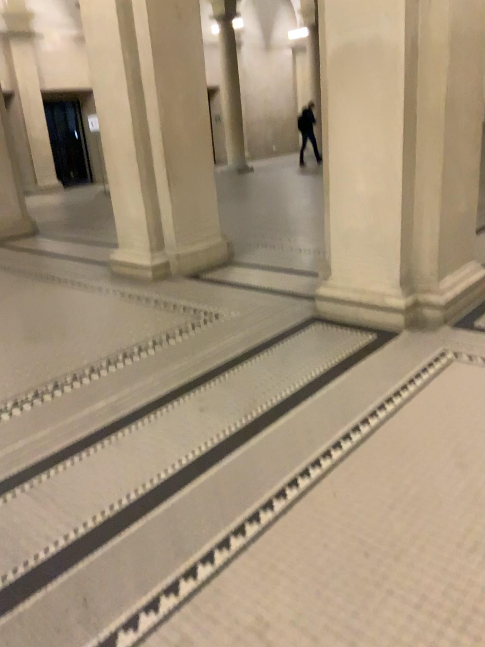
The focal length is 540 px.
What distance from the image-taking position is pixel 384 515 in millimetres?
2004

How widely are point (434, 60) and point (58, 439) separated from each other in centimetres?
305

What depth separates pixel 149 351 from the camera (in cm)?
378

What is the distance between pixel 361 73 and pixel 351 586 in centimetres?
289

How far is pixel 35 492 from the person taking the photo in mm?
2311

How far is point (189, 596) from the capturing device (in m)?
1.72

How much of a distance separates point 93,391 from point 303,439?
53.7 inches

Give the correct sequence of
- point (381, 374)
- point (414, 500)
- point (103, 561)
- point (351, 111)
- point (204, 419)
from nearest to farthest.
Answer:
point (103, 561)
point (414, 500)
point (204, 419)
point (381, 374)
point (351, 111)

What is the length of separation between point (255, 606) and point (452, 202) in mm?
2817

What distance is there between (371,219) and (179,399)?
1.72 m

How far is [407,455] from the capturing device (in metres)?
2.36

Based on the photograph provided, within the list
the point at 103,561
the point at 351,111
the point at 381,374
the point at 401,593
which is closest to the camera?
the point at 401,593

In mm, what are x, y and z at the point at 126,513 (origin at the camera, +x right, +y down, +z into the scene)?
(-458, 782, 2145)

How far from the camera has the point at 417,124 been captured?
3338 millimetres

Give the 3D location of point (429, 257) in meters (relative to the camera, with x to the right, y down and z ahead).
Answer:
(1.23, -0.38, 3.54)

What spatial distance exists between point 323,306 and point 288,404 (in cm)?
137

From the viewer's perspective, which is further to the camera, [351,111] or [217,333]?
[217,333]

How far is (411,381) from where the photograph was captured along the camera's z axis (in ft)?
9.85

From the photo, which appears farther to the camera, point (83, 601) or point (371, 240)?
point (371, 240)

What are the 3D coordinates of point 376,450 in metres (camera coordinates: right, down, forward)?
(0.61, 0.60, 2.42)

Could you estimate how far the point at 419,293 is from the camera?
357cm

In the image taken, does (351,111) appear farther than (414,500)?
Yes

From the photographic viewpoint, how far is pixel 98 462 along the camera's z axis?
2502 mm
